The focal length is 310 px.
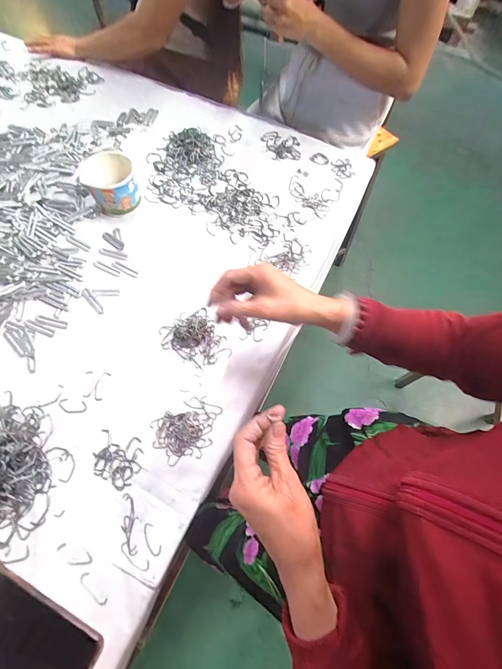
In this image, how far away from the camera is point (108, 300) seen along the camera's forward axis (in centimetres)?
52.9

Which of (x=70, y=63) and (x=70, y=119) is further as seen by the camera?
(x=70, y=63)

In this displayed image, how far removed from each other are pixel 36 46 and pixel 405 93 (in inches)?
36.81

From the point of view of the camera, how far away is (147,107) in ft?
2.432

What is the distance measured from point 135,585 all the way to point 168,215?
0.578 m

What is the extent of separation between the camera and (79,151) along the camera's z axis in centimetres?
66.7

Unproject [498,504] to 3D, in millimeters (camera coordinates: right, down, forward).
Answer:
(171, 118, 218)

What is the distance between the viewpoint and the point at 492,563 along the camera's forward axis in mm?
203

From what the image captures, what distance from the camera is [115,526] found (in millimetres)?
390

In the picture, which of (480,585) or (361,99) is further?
(361,99)

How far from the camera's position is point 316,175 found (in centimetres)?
66.1

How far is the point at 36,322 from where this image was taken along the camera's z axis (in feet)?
1.662

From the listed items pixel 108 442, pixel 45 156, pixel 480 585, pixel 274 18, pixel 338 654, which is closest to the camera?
pixel 480 585

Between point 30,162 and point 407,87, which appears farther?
point 407,87

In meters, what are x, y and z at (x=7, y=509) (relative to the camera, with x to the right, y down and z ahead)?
(-0.303, 0.218, 0.392)

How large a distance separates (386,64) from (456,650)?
88.8 centimetres

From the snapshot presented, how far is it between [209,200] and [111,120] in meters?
0.352

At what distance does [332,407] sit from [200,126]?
1.072m

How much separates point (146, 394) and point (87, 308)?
7.41 inches

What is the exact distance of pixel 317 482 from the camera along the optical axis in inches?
20.40

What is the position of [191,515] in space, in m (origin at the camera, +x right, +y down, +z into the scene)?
(-0.075, 0.230, 0.400)

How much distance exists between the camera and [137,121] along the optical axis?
28.27 inches

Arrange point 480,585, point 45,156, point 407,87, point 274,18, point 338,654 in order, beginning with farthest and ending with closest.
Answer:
point 407,87 → point 45,156 → point 274,18 → point 338,654 → point 480,585
